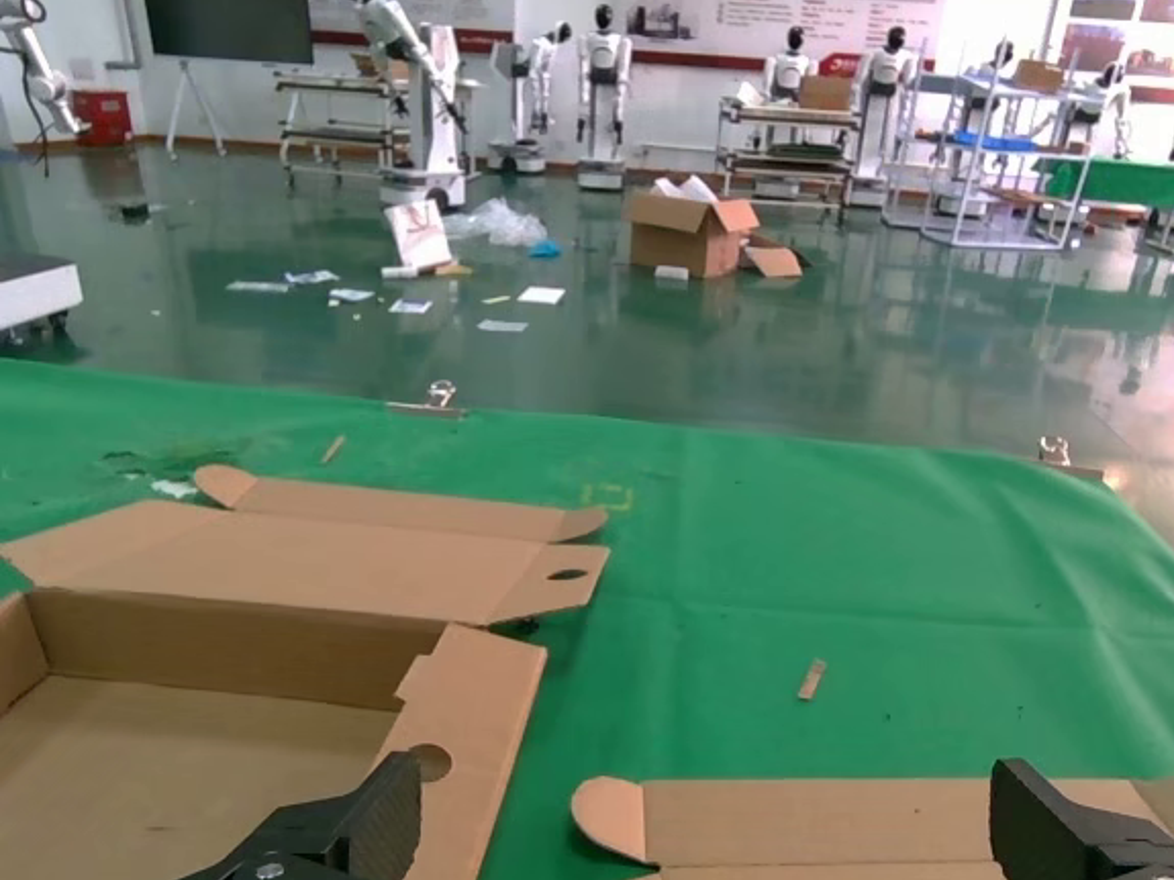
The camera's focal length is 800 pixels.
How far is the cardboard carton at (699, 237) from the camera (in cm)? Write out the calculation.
Actual size: about 56.1 cm
Opposite edges: (631, 232), (739, 241)
Size in the image = sqrt((739 - 631)^2 + (241 - 232)^2) = 108 px
Depth = focal length * actual size / size in the image = 800 * 56.1 / 108 = 415.6 cm
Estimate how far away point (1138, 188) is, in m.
4.550
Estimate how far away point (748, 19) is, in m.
5.468
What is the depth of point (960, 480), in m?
0.680
